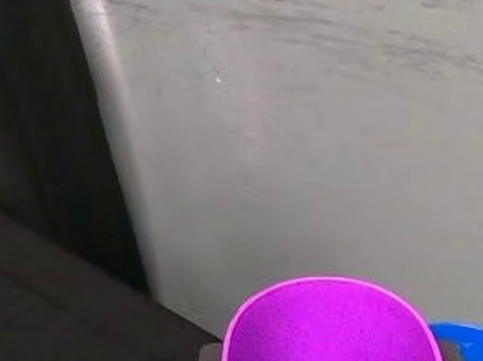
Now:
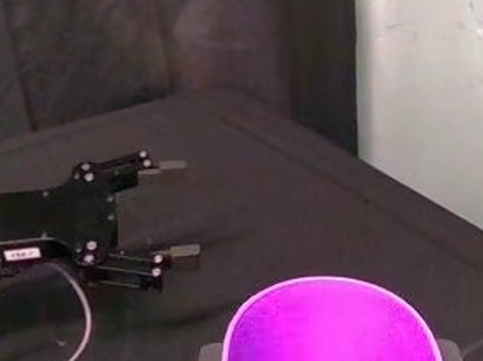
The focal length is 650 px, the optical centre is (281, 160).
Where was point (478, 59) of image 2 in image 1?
[223, 109]
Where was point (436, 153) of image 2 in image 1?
[205, 208]
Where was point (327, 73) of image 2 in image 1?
[70, 141]
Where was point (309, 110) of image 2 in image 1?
[57, 186]
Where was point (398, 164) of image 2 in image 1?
[173, 223]
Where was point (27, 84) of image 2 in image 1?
out of view
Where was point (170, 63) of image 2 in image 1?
out of view
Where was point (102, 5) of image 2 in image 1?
out of view
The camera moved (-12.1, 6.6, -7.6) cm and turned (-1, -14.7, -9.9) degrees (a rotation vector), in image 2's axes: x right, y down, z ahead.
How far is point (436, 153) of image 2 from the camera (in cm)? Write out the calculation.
Same point in image 1: (205, 208)
Lens distortion: small
Corrected for the turn = (205, 208) rotated by (1, 14.7, 9.9) degrees = (366, 197)
Disparity in x = 366 - 436 = -70 px
Pixels from centre = 366 - 281 = 85 px
Depth = (focal length × move right - pixels from centre × move ahead) / disparity = (650 × (-12.1) - 85 × (-7.6)) / (-70) = (-7865 - (-646)) / (-70) = -7219 / (-70) = 103.1 cm
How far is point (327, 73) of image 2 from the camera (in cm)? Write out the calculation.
Same point in image 1: (70, 141)
Lens distortion: small
Corrected for the turn = (70, 141) rotated by (1, 14.7, 9.9) degrees = (250, 110)
Disparity in x = 250 - 327 = -77 px
Pixels from centre = 250 - 281 = -31 px
Depth = (focal length × move right - pixels from centre × move ahead) / disparity = (650 × (-12.1) - (-31) × (-7.6)) / (-77) = (-7865 - 235.6) / (-77) = -8100.6 / (-77) = 105.2 cm
